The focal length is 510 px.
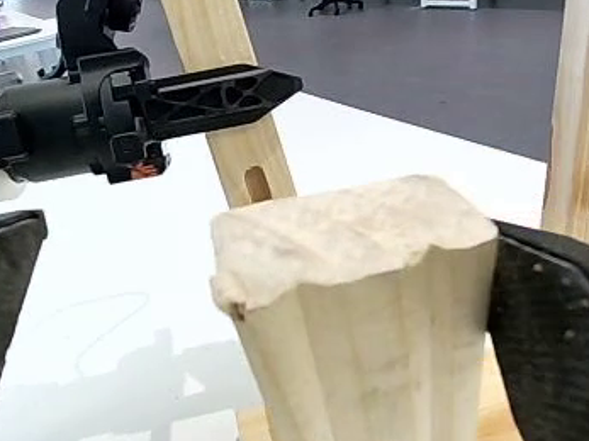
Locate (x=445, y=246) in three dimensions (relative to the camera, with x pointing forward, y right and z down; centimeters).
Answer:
(8.2, 2.3, 0.4)

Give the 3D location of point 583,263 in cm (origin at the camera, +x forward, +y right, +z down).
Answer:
(7.4, 3.9, 0.6)

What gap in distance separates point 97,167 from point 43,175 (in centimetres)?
2.7

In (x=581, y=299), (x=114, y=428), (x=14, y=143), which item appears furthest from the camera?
(x=114, y=428)

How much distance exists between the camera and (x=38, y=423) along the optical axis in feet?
1.004

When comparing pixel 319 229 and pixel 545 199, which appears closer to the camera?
pixel 319 229

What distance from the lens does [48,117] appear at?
0.728 ft

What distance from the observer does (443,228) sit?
87mm

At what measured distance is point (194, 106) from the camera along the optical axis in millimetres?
217

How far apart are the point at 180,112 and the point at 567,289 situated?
17.7 centimetres

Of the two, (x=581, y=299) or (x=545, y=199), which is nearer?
(x=581, y=299)

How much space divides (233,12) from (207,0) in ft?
0.039

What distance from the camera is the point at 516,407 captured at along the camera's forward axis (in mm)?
90

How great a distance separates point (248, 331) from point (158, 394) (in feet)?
0.870

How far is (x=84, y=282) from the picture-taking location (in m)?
0.425

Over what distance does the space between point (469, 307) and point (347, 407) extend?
1.08 inches

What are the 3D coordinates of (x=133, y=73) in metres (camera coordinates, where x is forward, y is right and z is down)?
(0.223, -0.073, -0.066)

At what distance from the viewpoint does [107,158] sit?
22.7cm

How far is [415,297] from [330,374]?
0.063 ft

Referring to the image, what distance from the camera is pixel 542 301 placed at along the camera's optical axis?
79 mm

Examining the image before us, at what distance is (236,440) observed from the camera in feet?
0.939

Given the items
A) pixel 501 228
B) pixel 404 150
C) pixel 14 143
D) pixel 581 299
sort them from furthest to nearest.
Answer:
pixel 404 150 > pixel 14 143 > pixel 501 228 > pixel 581 299
